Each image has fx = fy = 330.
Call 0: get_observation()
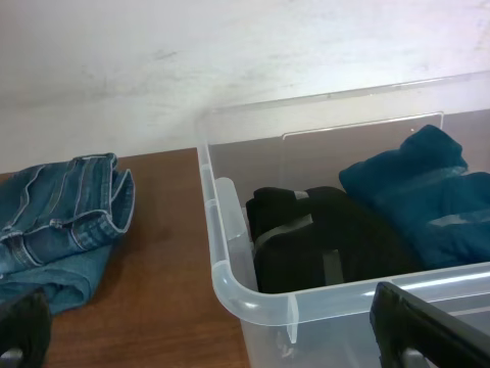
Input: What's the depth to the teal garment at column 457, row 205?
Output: 28.6cm
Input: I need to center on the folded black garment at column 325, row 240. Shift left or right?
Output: right
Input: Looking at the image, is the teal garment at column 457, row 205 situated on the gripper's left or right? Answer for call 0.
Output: right
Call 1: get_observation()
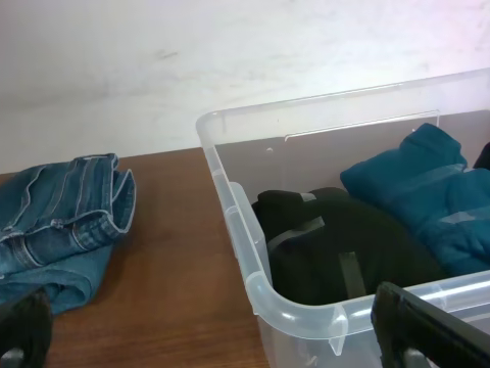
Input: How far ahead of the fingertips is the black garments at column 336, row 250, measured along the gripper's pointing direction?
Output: 13.8cm
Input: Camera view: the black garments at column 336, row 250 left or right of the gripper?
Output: right
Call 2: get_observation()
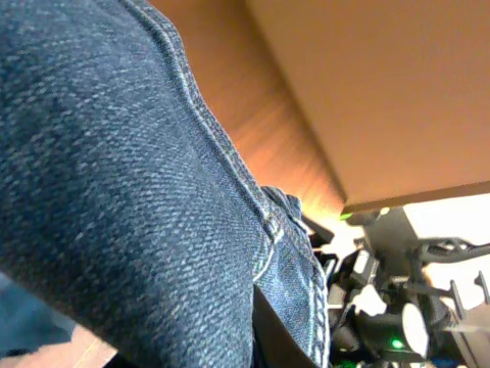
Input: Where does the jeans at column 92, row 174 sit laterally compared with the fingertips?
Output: left 2.3cm
